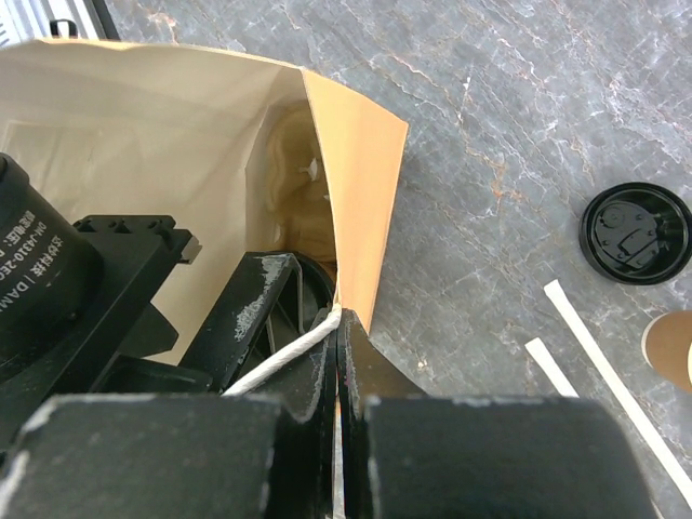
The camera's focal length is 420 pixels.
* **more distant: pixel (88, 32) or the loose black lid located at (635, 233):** pixel (88, 32)
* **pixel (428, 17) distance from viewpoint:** 42.6cm
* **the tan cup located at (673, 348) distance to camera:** 32.5cm
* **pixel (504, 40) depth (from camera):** 41.4cm
